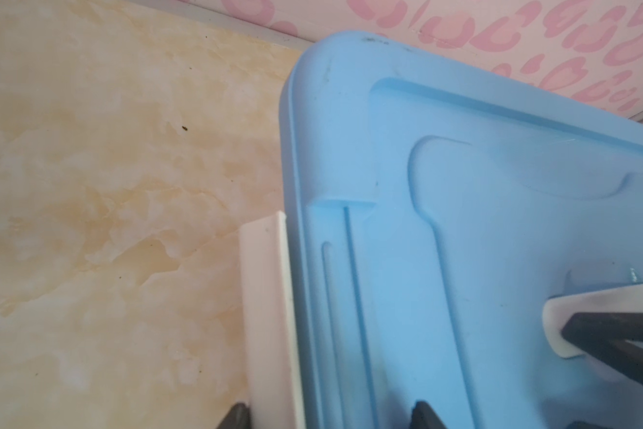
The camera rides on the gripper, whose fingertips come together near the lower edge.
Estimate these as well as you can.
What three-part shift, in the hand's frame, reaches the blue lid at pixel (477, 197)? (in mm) right: 66 / up: 39 / forward: 68
